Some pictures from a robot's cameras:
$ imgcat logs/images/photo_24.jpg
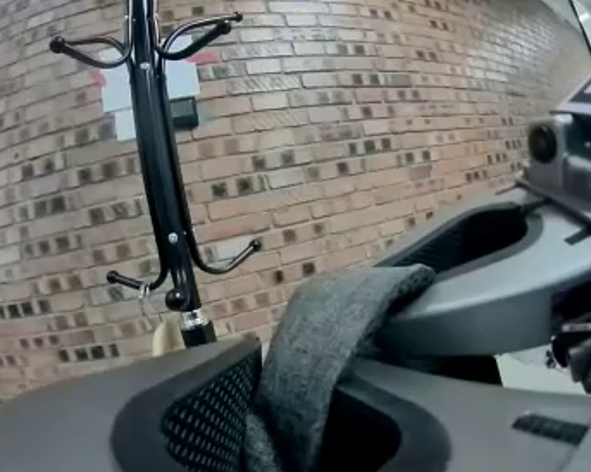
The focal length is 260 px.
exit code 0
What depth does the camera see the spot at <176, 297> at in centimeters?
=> 33.1cm
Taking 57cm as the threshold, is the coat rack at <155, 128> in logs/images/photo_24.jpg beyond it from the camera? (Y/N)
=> N
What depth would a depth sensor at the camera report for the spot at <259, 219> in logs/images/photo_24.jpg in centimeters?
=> 76.3cm
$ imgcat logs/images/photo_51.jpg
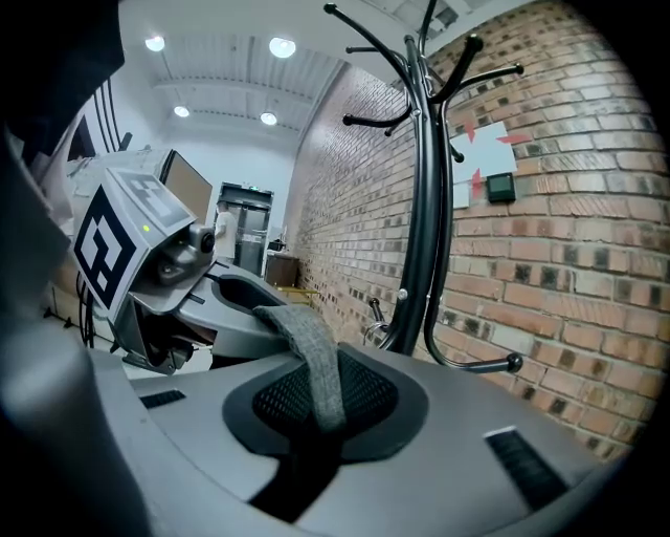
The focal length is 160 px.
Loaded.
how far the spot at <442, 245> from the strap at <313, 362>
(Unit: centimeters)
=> 16.7cm
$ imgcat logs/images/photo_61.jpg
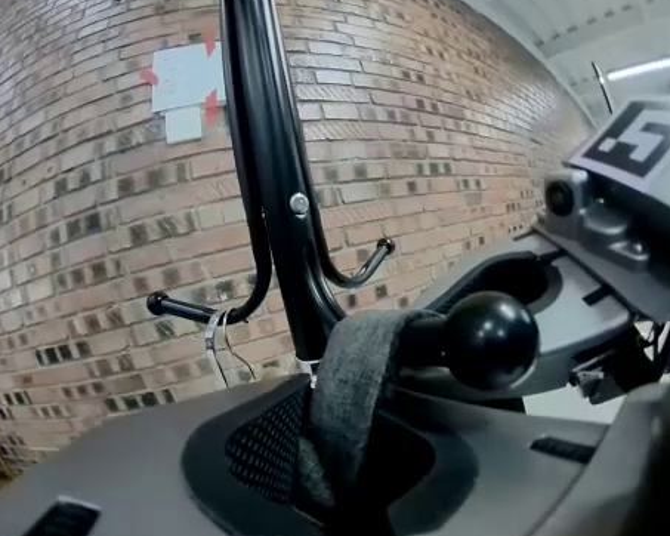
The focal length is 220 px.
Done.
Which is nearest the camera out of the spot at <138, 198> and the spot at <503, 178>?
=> the spot at <138, 198>
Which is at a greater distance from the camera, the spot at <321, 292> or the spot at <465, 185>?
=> the spot at <465, 185>
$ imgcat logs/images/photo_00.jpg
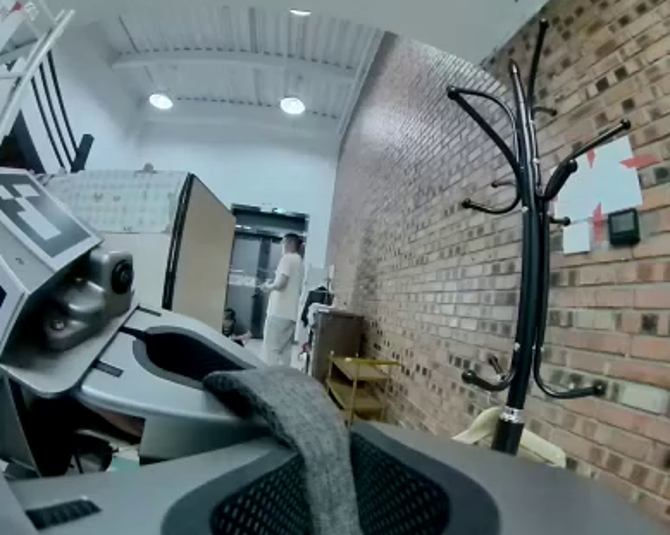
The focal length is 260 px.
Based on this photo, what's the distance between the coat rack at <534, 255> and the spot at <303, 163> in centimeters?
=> 577.5cm
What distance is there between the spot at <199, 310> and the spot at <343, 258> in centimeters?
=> 237.1cm
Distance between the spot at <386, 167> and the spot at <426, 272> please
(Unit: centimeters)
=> 137.9cm
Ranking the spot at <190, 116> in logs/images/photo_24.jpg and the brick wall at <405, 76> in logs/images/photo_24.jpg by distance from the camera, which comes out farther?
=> the brick wall at <405, 76> in logs/images/photo_24.jpg
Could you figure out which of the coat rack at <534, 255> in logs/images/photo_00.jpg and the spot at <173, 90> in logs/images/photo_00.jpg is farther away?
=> the spot at <173, 90> in logs/images/photo_00.jpg
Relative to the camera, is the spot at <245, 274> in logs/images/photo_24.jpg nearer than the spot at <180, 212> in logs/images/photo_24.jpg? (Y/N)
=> N
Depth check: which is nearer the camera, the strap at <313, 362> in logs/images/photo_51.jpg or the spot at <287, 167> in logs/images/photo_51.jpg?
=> the strap at <313, 362> in logs/images/photo_51.jpg
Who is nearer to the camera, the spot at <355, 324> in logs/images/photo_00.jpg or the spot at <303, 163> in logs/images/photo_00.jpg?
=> the spot at <355, 324> in logs/images/photo_00.jpg
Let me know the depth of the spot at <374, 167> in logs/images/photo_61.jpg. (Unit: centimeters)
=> 62.1cm
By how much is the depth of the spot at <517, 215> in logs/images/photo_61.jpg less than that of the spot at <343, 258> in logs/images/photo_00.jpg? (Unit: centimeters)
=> 287.1cm
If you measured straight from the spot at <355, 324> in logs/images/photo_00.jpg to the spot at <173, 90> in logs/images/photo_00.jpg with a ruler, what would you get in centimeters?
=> 656.6cm
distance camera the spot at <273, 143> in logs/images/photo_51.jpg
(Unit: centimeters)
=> 422.5cm
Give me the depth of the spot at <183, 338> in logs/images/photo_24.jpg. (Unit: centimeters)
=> 34.4cm
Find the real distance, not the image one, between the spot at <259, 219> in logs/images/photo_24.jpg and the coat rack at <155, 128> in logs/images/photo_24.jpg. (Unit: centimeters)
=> 47.4cm
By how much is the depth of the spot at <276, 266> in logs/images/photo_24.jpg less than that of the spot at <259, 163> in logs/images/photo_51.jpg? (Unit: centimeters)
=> 340.2cm
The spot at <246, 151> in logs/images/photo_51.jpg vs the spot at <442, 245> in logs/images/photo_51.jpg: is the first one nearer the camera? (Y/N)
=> N
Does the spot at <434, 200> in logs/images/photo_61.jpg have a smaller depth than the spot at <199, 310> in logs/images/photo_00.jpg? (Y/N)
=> Y
